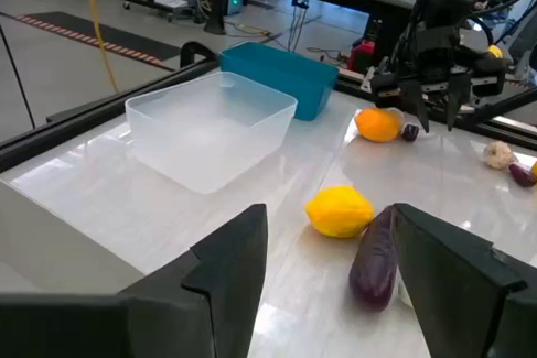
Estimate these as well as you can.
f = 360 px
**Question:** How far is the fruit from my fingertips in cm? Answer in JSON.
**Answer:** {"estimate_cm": 23.7}

